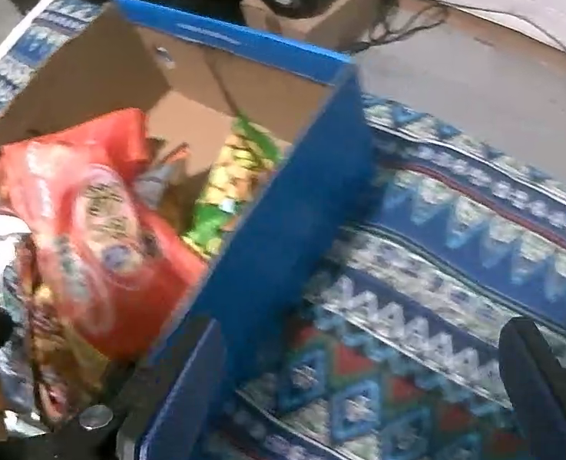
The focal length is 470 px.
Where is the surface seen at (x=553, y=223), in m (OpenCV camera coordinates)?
(0.171, -0.002, 0.267)

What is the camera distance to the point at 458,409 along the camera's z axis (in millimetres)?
252

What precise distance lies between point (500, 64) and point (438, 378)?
28.75 inches

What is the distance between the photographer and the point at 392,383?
0.856 feet

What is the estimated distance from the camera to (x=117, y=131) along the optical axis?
25.4 centimetres

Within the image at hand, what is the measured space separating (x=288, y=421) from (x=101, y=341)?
11.2 centimetres

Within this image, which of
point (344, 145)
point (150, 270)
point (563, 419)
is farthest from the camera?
point (344, 145)

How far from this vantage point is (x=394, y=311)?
0.891 ft

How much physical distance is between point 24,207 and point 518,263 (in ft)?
0.99

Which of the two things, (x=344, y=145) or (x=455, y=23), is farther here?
(x=455, y=23)

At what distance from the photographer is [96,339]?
0.765 ft

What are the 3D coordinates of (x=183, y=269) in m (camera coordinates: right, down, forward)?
(-0.053, 0.021, 0.247)

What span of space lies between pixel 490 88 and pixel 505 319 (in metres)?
0.64

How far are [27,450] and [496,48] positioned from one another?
94.1 centimetres

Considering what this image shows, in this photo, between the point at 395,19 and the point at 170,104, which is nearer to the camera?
the point at 170,104

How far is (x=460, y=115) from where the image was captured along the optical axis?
77.0 centimetres

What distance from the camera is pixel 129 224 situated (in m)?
0.24

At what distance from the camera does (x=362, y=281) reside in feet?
0.92

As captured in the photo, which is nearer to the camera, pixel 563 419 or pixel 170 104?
pixel 563 419

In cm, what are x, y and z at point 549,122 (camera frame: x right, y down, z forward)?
(46.0, -18.7, 71.7)

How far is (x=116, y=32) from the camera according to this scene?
13.61 inches

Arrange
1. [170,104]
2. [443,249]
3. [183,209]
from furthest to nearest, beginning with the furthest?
[170,104] → [183,209] → [443,249]

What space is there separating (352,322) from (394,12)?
0.81m
